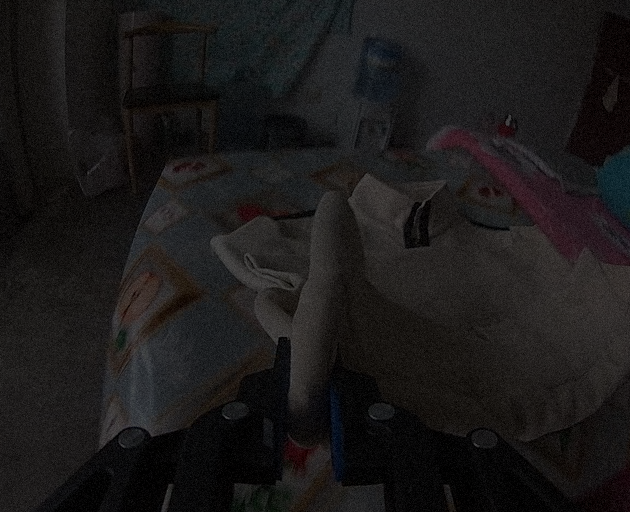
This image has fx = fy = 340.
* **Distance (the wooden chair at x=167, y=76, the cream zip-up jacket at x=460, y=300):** 6 feet
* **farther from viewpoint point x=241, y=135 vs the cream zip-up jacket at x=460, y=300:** point x=241, y=135
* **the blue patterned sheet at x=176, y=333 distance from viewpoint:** 1 foot
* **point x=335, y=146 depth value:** 7 feet
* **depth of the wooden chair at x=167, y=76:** 5 feet
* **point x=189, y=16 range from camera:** 5 feet
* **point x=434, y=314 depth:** 1 foot
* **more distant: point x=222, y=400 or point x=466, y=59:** point x=466, y=59
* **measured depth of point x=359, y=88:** 6 feet
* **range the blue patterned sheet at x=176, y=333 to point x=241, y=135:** 6 feet
